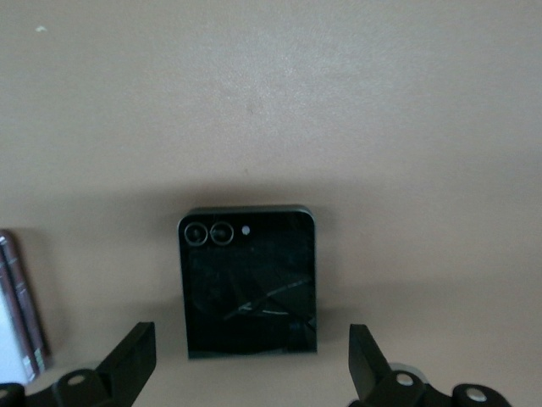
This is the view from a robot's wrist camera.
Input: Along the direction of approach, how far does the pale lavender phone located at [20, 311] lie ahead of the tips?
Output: About 1.2 cm
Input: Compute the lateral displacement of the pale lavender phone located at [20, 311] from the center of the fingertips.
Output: 12.7 cm left
